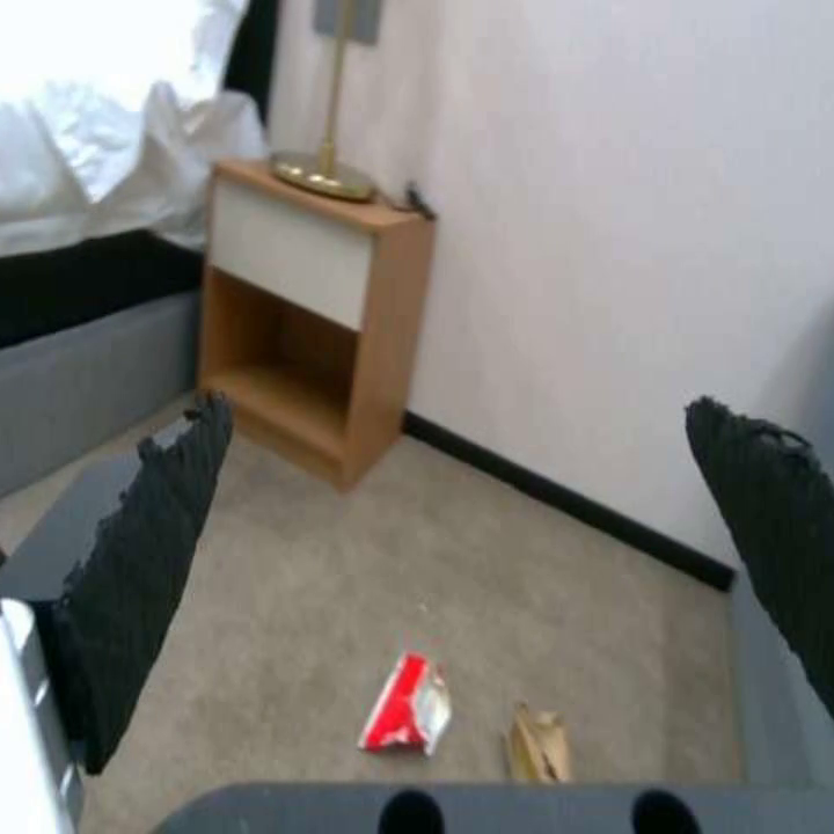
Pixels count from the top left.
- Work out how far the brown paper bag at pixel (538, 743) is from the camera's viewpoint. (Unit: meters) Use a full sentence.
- Relative to the camera, the brown paper bag at pixel (538, 743) sits at a depth of 0.773 m.
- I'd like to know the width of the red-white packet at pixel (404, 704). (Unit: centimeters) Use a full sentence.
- The true width of the red-white packet at pixel (404, 704) is 10.4 cm.
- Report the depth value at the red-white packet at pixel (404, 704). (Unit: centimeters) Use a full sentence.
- The red-white packet at pixel (404, 704) has a depth from the camera of 81.1 cm.
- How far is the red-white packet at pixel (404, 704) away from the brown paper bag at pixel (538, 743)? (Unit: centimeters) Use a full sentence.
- As the crow flies, the red-white packet at pixel (404, 704) to the brown paper bag at pixel (538, 743) is 19.0 cm.
